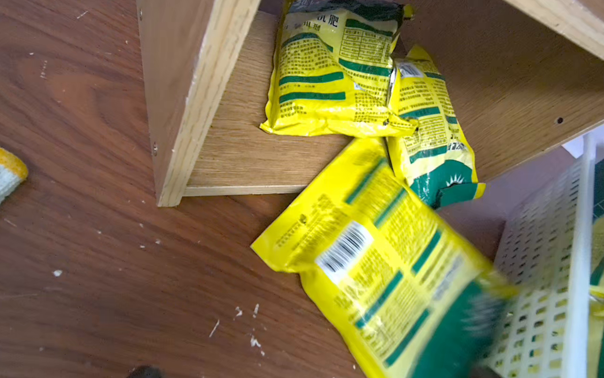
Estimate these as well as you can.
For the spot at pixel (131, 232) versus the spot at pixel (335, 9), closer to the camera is the spot at pixel (131, 232).
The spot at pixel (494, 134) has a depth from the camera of 31.5 cm.
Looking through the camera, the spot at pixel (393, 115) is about 23.1 cm away.
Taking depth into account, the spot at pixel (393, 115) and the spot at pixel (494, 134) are 15.3 cm apart.
